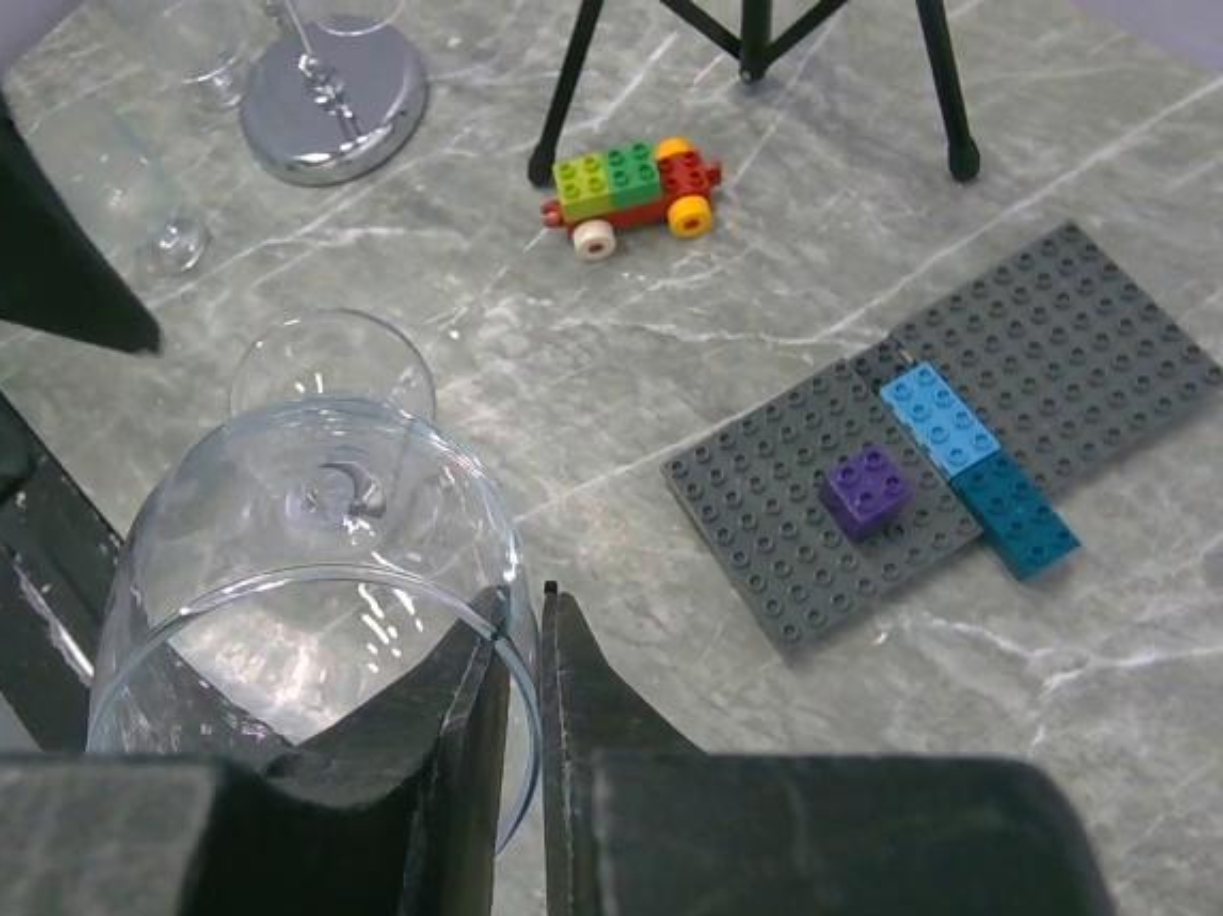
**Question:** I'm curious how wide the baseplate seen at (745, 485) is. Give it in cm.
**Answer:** Approximately 12.9cm

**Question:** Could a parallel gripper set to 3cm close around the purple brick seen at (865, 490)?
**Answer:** No

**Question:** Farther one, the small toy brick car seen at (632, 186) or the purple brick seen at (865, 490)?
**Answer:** The small toy brick car

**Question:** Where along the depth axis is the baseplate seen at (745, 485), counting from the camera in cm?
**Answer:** Approximately 48.2cm

